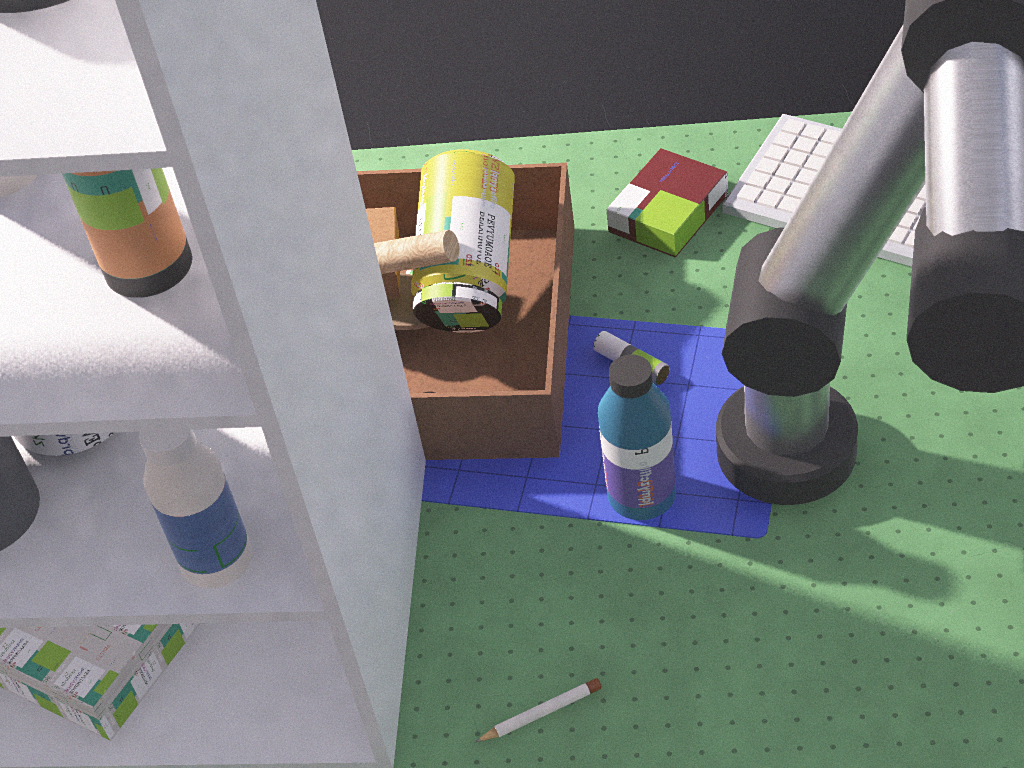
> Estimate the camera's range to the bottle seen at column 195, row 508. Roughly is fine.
Close to 1.0 meters.
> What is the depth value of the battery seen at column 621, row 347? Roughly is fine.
1.4 meters, roughly.
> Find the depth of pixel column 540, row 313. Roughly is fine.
Somewhere near 1.5 meters.
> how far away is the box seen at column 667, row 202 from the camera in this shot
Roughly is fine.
About 1.5 meters.
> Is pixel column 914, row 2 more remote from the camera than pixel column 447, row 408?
no
